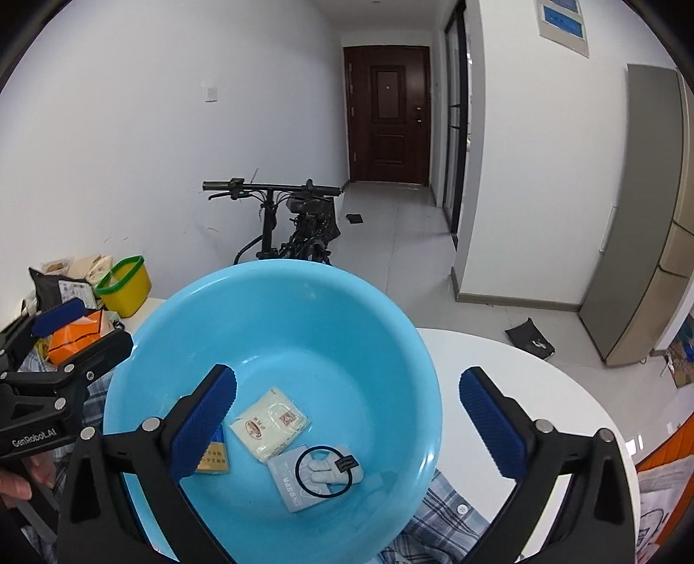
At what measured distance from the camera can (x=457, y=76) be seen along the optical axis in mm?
1622

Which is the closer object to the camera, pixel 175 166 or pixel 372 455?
pixel 372 455

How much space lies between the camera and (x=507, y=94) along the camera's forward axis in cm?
81.1

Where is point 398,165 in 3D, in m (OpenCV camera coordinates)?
(0.791, -1.876, 3.606)

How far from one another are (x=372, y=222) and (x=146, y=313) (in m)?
2.366

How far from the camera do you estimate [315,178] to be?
246.0 cm

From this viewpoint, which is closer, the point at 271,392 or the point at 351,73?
the point at 271,392

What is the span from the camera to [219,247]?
1.231 meters

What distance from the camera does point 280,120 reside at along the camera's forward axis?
1.586m

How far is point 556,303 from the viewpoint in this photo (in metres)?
1.391

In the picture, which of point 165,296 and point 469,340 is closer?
point 469,340

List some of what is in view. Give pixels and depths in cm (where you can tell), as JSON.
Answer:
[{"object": "pale blue flat packet", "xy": [287, 494], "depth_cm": 19.7}, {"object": "white table", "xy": [542, 378], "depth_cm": 30.5}, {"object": "black bicycle", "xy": [299, 226], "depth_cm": 137.3}, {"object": "black hair-tie ring", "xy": [323, 471]}, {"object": "cream-white tissue packet", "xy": [270, 423], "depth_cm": 24.8}]

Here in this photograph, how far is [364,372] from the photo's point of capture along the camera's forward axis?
0.867 feet

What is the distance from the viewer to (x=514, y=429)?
0.062 meters

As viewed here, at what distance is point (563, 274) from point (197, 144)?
6.997ft

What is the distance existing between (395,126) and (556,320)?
326.0 centimetres

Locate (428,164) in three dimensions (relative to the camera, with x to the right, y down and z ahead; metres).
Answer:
(1.219, -1.865, 3.491)

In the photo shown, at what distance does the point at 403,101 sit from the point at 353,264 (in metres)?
2.754
